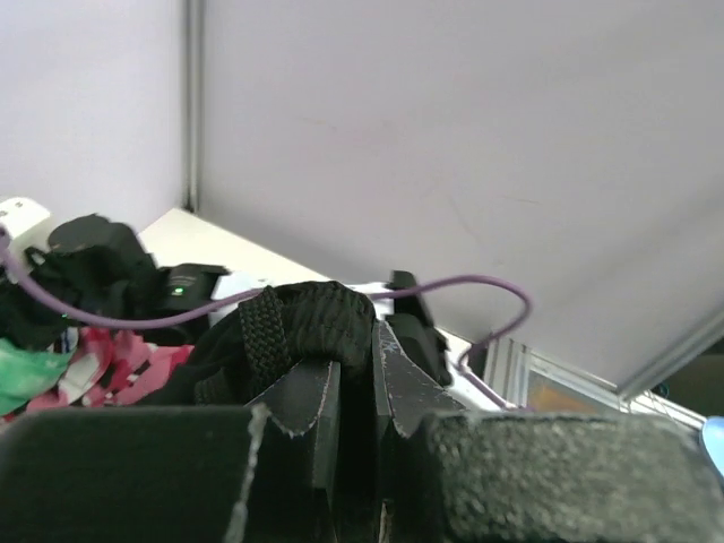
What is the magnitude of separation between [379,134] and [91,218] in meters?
0.490

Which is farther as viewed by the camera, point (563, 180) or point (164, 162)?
point (164, 162)

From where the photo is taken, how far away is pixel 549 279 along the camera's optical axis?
32.19 inches

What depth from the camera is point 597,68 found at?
59.9cm

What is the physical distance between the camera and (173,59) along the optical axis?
0.750 meters

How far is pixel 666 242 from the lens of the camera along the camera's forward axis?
70.7 cm

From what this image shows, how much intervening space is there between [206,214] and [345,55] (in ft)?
1.592

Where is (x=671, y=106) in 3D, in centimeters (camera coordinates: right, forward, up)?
(41.8, 59.9, 23.4)

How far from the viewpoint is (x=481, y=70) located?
649 mm

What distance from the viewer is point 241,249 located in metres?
0.925

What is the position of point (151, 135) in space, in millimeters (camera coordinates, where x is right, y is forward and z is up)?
(-381, 784, 255)

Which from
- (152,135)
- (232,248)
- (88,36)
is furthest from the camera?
(232,248)

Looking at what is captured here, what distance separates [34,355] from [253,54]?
569mm

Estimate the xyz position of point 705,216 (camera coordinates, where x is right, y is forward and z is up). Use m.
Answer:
(0.516, 0.665, 0.094)

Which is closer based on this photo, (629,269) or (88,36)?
(88,36)

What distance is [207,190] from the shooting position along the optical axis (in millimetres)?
954

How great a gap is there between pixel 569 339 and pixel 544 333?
0.049 meters

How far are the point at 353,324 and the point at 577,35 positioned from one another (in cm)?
63.8

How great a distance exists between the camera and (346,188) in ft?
2.764

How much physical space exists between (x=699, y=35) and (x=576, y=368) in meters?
0.614

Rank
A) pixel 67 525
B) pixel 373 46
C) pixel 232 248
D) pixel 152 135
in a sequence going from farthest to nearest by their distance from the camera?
pixel 232 248 → pixel 152 135 → pixel 373 46 → pixel 67 525

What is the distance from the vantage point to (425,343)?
0.470 m

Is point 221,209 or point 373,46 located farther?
point 221,209
